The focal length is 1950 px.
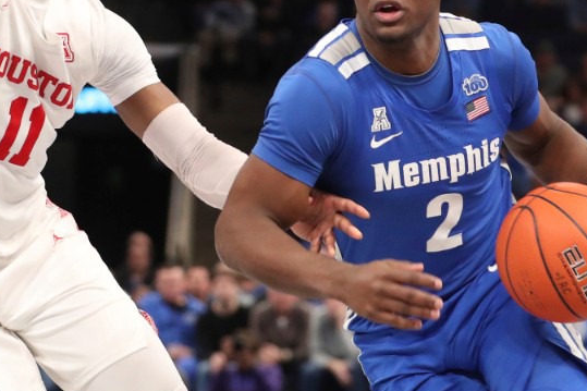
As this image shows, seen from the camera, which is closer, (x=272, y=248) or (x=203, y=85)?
(x=272, y=248)

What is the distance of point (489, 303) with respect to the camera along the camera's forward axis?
5.63m

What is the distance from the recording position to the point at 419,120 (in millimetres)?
5580

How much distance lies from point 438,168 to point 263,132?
518mm

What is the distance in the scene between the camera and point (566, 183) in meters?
5.77

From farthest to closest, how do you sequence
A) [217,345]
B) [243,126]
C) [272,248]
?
[243,126] > [217,345] > [272,248]

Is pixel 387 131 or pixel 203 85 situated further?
pixel 203 85

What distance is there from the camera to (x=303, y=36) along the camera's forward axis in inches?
903

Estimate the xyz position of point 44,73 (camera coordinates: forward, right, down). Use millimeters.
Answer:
(5848, -746, -365)

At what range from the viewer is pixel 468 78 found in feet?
18.7

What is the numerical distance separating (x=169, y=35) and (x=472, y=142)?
18.6 metres

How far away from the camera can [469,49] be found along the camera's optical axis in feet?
19.0

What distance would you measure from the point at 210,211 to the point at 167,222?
162 centimetres

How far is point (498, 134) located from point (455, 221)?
30 cm

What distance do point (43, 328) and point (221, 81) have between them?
16.9m

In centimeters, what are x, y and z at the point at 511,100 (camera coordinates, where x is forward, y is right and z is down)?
(586, 66, -29)

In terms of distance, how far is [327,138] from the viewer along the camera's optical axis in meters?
5.43

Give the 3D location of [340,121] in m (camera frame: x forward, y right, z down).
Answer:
(5.46, 0.13, -0.21)

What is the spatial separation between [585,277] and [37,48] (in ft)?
5.77

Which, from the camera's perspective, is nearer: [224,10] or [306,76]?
[306,76]

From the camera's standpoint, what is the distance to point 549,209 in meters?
5.50

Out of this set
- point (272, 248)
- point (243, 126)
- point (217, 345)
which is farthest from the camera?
point (243, 126)

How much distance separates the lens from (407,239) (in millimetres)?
5633
